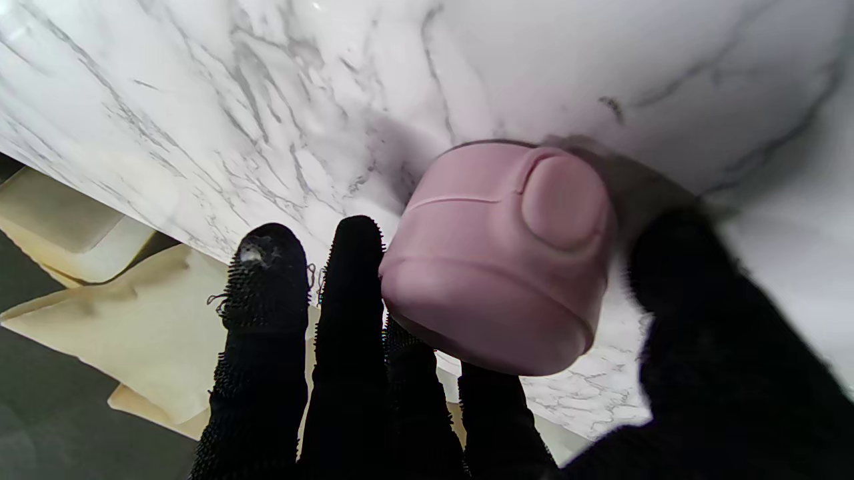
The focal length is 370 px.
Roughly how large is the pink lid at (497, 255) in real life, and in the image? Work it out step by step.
Real size: about 5.5 cm
Edges: (472, 362), (523, 146)
Size in the image = sqrt((523 - 472)^2 + (362 - 146)^2) = 222 px
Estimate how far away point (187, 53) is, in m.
0.118
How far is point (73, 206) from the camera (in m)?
0.362
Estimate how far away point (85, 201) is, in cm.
36.5
